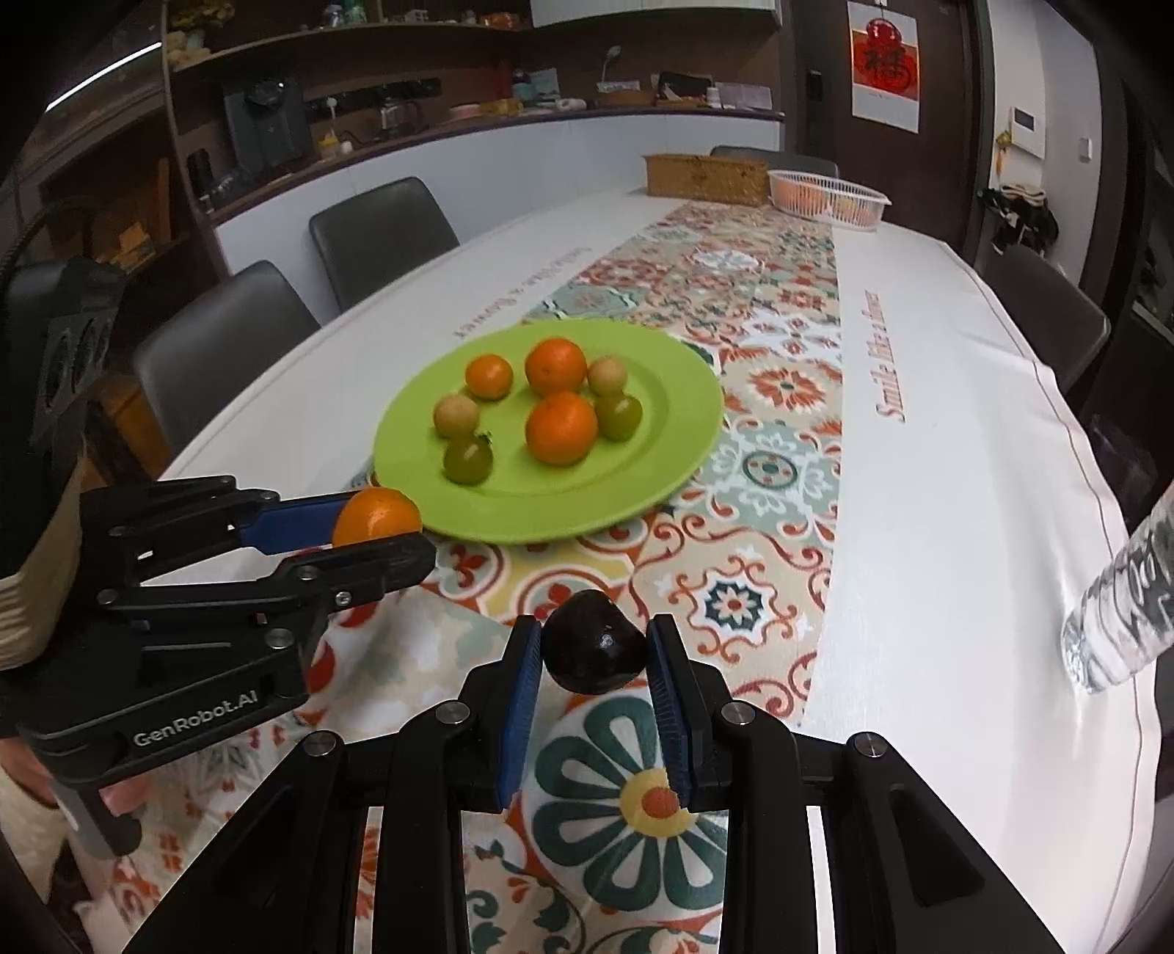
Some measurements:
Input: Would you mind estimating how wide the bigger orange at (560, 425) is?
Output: 0.037 m
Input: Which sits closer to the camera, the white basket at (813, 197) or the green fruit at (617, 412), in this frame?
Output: The green fruit
